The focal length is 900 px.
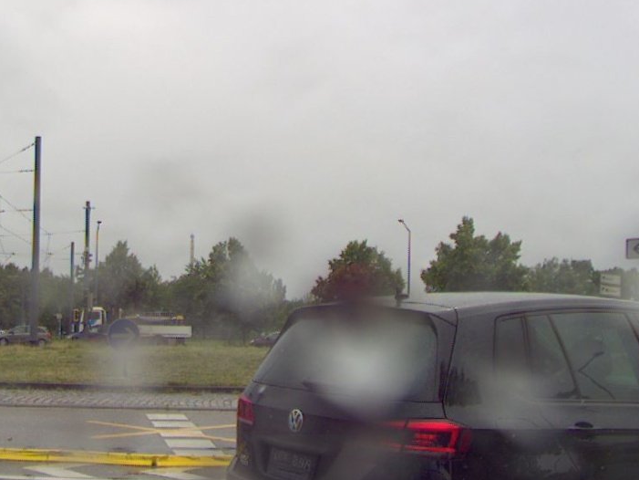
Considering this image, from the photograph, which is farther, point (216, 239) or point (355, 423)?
point (216, 239)

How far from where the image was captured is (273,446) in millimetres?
3918

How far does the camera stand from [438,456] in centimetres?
382

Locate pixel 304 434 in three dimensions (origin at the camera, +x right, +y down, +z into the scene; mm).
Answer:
(-65, 791, 3821)

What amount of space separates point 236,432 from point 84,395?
8816 millimetres

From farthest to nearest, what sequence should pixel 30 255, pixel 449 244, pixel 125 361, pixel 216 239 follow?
pixel 216 239 → pixel 449 244 → pixel 30 255 → pixel 125 361

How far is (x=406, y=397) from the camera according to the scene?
3.86 metres

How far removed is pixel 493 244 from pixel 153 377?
6001cm

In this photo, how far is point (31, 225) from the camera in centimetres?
3596

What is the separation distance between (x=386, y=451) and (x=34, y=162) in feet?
115

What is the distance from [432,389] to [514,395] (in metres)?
0.49

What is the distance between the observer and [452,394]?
409cm

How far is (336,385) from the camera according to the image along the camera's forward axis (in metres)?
3.74

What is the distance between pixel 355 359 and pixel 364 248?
2836 inches

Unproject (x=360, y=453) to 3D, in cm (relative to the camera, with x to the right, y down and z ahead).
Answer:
(17, 86, 381)

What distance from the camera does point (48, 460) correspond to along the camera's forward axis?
7741mm

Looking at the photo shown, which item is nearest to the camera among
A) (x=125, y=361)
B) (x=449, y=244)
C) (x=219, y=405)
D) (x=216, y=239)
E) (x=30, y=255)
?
(x=219, y=405)

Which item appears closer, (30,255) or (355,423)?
(355,423)

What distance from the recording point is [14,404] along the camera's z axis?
1153 cm

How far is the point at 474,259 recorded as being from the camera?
231 ft

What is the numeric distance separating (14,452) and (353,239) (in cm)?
6892

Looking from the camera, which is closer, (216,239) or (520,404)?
(520,404)

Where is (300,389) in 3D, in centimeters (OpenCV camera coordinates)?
(-8, 62, 389)
